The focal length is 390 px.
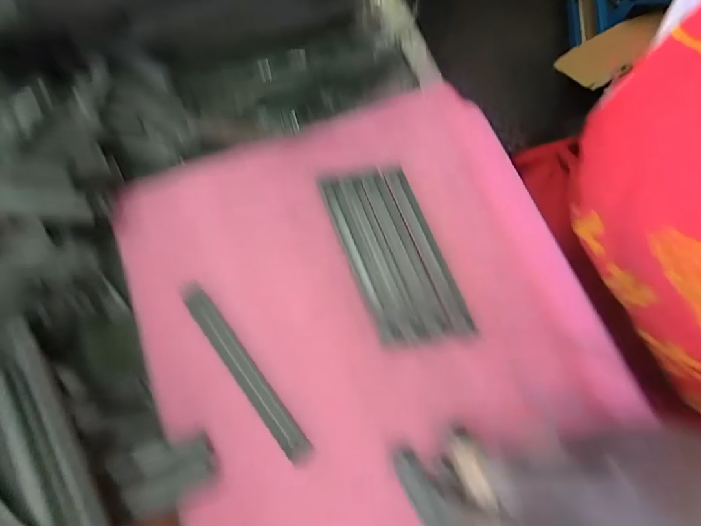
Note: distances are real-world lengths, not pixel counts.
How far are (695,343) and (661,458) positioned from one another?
7.0cm

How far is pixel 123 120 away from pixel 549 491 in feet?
1.325

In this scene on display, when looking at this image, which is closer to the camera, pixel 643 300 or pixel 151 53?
pixel 643 300

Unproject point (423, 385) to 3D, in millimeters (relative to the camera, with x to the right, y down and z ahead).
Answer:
(53, 88, 281)

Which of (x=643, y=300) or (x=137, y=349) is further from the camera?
(x=137, y=349)

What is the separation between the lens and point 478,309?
294mm

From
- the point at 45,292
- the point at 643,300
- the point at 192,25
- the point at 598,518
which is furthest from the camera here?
the point at 192,25

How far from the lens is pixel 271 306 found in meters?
0.312

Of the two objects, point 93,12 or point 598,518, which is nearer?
point 598,518

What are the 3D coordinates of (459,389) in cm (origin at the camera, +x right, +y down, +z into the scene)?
(7.6, 8.8, 27.2)

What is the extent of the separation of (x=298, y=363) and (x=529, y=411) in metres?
0.162

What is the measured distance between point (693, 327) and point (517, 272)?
108mm

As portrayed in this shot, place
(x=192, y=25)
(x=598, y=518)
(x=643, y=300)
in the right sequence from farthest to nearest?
1. (x=192, y=25)
2. (x=643, y=300)
3. (x=598, y=518)

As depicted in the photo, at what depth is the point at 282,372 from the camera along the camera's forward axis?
0.295 meters

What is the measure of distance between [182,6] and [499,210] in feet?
0.976

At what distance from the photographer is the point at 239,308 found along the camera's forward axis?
30.7 centimetres

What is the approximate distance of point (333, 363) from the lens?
0.985 feet

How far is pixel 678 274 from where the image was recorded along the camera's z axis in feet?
0.701

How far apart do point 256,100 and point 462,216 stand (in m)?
0.218

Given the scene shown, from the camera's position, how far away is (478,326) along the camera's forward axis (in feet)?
0.948

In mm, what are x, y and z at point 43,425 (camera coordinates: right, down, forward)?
(-175, 92, 234)

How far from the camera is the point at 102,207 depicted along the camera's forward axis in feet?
0.997

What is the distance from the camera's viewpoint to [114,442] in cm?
25.9
